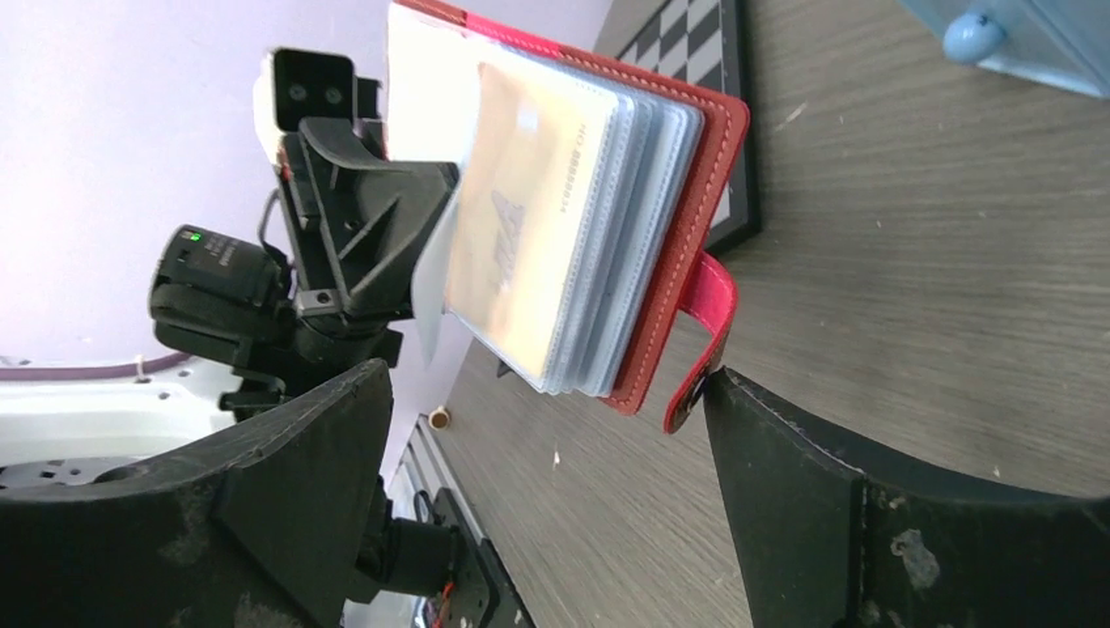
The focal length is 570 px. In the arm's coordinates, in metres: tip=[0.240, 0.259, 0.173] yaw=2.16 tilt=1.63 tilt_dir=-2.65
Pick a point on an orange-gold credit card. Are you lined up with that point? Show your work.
Orange-gold credit card: at (545, 118)
Going straight down, the gripper lands at: (904, 528)
Gap right in the image ~ 0.039 m (as if seen from straight overhead; perspective puts the point's pixel left of the landing spot)
Gap up in the image ~ 0.056 m
Image right, in the arm's axes = (cos(yaw), sin(yaw)) = (cos(2.16), sin(2.16)) = (-0.556, 0.831)
Image up, in the arm's axes = (-sin(yaw), cos(yaw)) = (-0.831, -0.556)
Move = gap right * image right + gap up * image up = 0.039 * (-0.556, 0.831) + 0.056 * (-0.831, -0.556) = (-0.068, 0.001) m
New position = tip + move = (0.240, 0.259) + (-0.068, 0.001) = (0.172, 0.260) m
Distance to move = sqrt((-0.068)**2 + 0.001**2) = 0.068 m
Lined up (within 0.02 m)? 0.068 >= 0.02, so no
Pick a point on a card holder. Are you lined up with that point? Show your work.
Card holder: at (691, 287)
Going straight down, the gripper lands at: (904, 528)
Gap right in the image ~ 0.032 m (as if seen from straight overhead; perspective puts the point's pixel left of the landing spot)
Gap up in the image ~ 0.024 m
Image right, in the arm's axes = (cos(yaw), sin(yaw)) = (cos(2.16), sin(2.16)) = (-0.556, 0.831)
Image up, in the arm's axes = (-sin(yaw), cos(yaw)) = (-0.831, -0.556)
Move = gap right * image right + gap up * image up = 0.032 * (-0.556, 0.831) + 0.024 * (-0.831, -0.556) = (-0.038, 0.013) m
New position = tip + move = (0.240, 0.259) + (-0.038, 0.013) = (0.202, 0.272) m
Distance to move = sqrt((-0.038)**2 + 0.013**2) = 0.040 m
Lined up (within 0.02 m)? 0.040 >= 0.02, so no
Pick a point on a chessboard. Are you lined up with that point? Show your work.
Chessboard: at (687, 46)
Going straight down, the gripper lands at: (904, 528)
Gap right in the image ~ 0.024 m (as if seen from straight overhead; perspective puts the point's pixel left of the landing spot)
Gap up in the image ~ 0.385 m
Image right, in the arm's axes = (cos(yaw), sin(yaw)) = (cos(2.16), sin(2.16)) = (-0.556, 0.831)
Image up, in the arm's axes = (-sin(yaw), cos(yaw)) = (-0.831, -0.556)
Move = gap right * image right + gap up * image up = 0.024 * (-0.556, 0.831) + 0.385 * (-0.831, -0.556) = (-0.333, -0.194) m
New position = tip + move = (0.240, 0.259) + (-0.333, -0.194) = (-0.093, 0.065) m
Distance to move = sqrt((-0.333)**2 + (-0.194)**2) = 0.385 m
Lined up (within 0.02 m)? 0.385 >= 0.02, so no
